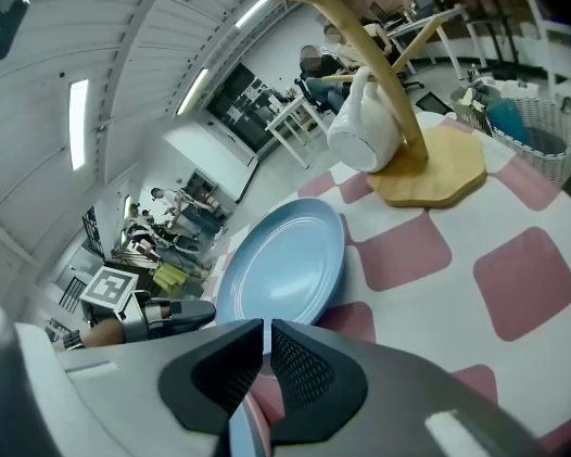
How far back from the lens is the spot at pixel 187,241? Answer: It's about 239.6 centimetres away.
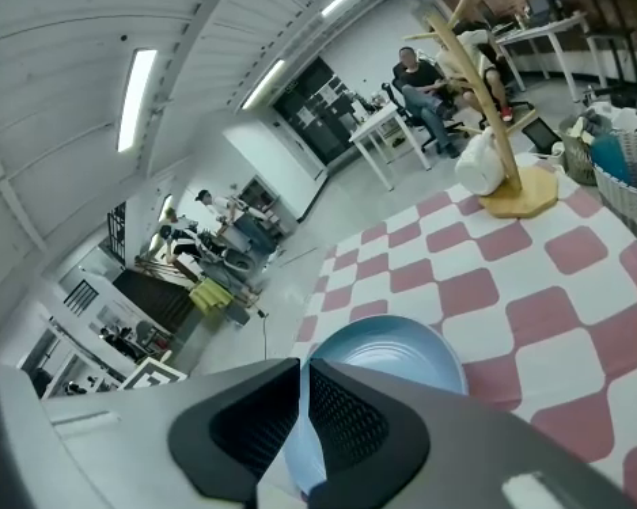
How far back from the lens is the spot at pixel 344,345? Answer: It's about 32.5 centimetres away.
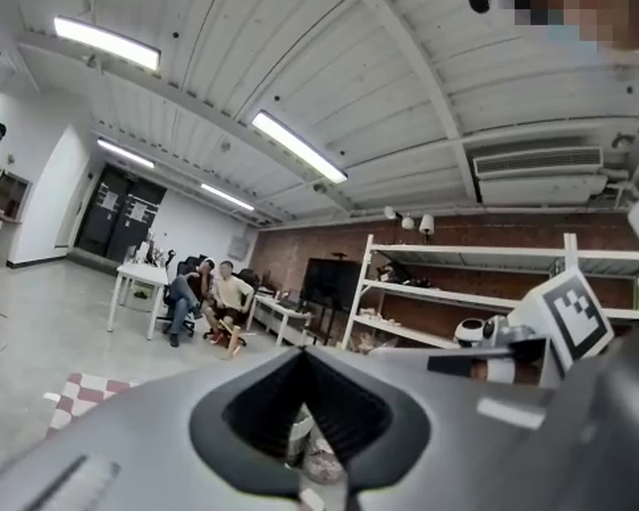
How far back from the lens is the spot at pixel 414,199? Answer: It's about 298.7 centimetres away.
